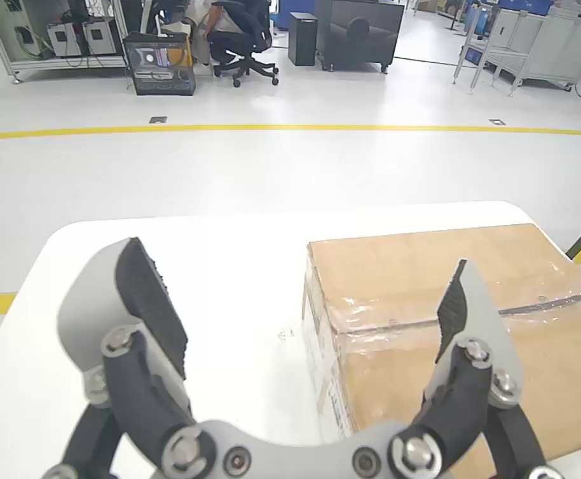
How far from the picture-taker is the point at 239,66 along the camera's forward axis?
2.424 metres

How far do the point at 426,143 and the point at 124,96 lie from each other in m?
2.050

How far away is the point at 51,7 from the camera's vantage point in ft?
7.581

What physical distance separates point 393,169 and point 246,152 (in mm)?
847

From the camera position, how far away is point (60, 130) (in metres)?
1.732

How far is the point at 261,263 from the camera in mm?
447

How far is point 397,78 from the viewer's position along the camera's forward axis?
274.4 cm

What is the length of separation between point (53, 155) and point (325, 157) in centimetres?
144.2

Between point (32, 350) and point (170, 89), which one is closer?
point (32, 350)

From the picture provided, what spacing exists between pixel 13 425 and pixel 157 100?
7.196ft

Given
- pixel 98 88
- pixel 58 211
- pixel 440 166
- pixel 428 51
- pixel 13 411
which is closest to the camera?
pixel 13 411

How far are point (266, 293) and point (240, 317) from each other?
4.8cm

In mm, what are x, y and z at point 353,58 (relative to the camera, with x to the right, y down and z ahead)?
(567, -1641, 2733)

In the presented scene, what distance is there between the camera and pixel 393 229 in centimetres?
51.3

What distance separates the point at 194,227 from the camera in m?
0.487

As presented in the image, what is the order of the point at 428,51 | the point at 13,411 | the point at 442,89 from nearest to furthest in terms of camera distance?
the point at 13,411
the point at 442,89
the point at 428,51

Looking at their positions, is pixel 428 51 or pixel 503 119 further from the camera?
pixel 428 51

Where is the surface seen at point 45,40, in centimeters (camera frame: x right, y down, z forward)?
(-194.1, -157.7, 235.6)

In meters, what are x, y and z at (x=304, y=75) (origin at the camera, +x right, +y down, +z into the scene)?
(0.116, -1.394, 2.584)

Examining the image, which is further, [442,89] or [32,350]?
[442,89]

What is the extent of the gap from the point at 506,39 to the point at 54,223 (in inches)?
156.25

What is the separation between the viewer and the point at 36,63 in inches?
88.30

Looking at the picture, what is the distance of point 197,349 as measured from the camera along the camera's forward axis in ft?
1.163
